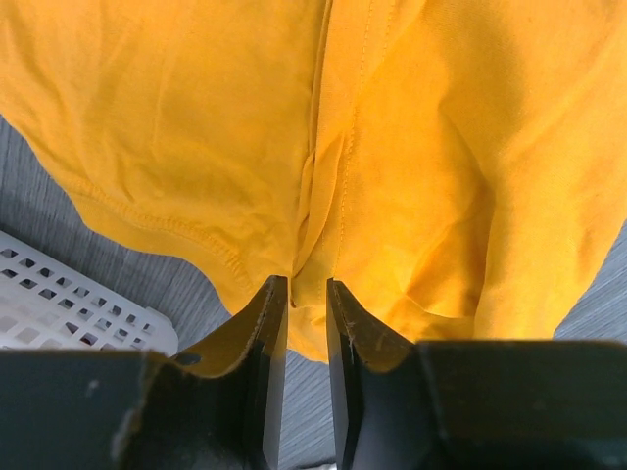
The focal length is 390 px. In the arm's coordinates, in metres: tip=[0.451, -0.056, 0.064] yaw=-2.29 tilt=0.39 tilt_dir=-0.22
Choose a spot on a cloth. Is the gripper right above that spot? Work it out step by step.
Cloth: pixel (423, 154)
Spot straight below the gripper: (310, 270)
Error right in the picture ≈ 0.040 m
Error up in the picture ≈ 0.046 m
Picture right, in the arm's axes = (cos(yaw), sin(yaw)) = (cos(-2.29), sin(-2.29)) = (-0.659, -0.752)
Picture up, in the arm's axes = (-sin(yaw), cos(yaw)) = (0.752, -0.659)
Move = error right * picture right + error up * picture up = 0.040 * (-0.659, -0.752) + 0.046 * (0.752, -0.659) = (0.008, -0.060) m
New position = tip + move = (0.451, -0.056) + (0.008, -0.060) = (0.459, -0.116) m
Length of the move = sqrt(0.008^2 + (-0.060)^2) = 0.061 m
Lined up (within 0.02 m)? 0.061 >= 0.02, so no
